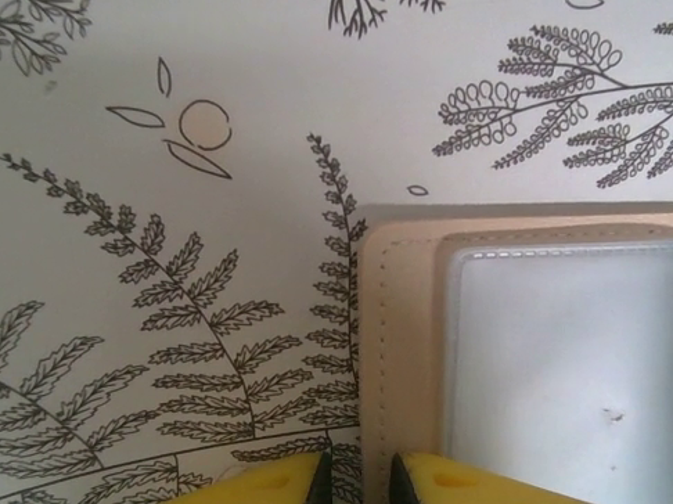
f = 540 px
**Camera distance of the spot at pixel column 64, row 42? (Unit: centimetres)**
7.7cm

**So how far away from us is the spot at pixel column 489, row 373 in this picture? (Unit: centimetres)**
9.1cm

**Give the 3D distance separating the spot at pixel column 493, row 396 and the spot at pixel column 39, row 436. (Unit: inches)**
2.9in

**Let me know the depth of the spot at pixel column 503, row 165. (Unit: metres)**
0.087m

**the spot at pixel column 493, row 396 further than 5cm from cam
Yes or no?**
Yes

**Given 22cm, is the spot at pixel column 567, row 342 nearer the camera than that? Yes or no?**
Yes

